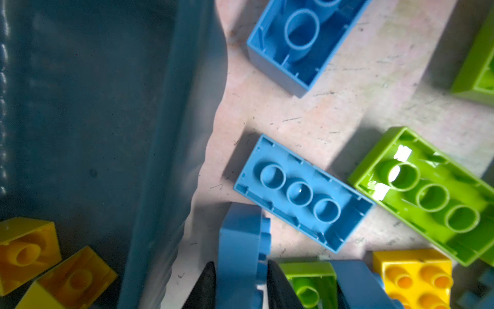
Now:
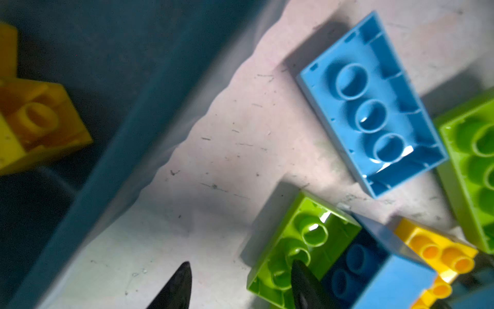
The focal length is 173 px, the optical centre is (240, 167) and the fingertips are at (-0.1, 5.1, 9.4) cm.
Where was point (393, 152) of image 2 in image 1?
[333, 210]
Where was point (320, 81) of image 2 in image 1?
[253, 180]
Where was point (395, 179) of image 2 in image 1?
[345, 232]
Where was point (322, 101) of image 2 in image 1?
[260, 194]
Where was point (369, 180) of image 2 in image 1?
[324, 239]
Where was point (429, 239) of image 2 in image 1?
[399, 268]
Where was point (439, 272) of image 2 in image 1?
[430, 292]
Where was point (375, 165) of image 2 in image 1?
[325, 225]
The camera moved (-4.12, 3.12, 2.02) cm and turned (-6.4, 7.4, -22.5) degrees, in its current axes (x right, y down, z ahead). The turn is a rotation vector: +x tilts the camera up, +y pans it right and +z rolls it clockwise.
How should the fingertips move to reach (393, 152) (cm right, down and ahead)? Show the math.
Same point in image 1: (333, 210)
Lens distortion: small
Without the rotation = (333, 210) rotated by (6.4, -7.4, 22.5) degrees = (287, 214)
Shift in x = 287 - 393 = -106 px
Pixels from centre = 287 - 240 = 47 px
Depth = (focal length · move right - pixels from centre · move ahead) / shift = (173 · (-4.12) - 47 · 2.02) / (-106) = (-712.76 - 94.94) / (-106) = -807.7 / (-106) = 7.6 cm
Right of the camera = (x - centre x) · depth / focal length = (393 - 240) · 7.6 / 173 = 6.7 cm
Down from the camera = (y - centre y) · depth / focal length = (152 - 167) · 7.6 / 173 = -0.7 cm
From the fingertips = (right, down, depth) - fingertips = (6.7, -0.7, 7.6) - (-0.1, 5.1, 9.4) = (6.8, -5.8, -1.8) cm
Between the fingers? no
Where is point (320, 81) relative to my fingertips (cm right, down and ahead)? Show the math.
Same point in image 1: (253, 180)
Lens distortion: small
Without the rotation = (253, 180) rotated by (6.4, -7.4, 22.5) degrees = (229, 161)
Shift in x = 229 - 320 = -91 px
Pixels from centre = 229 - 240 = -11 px
Depth = (focal length · move right - pixels from centre · move ahead) / shift = (173 · (-4.12) - (-11) · 2.02) / (-91) = (-712.76 - (-22.22)) / (-91) = -690.54 / (-91) = 7.6 cm
Right of the camera ≈ 3.5 cm
Down from the camera ≈ -3.5 cm
From the fingertips = (right, down, depth) - fingertips = (3.5, -3.5, 7.6) - (-0.1, 5.1, 9.4) = (3.6, -8.6, -1.8) cm
Between the fingers? no
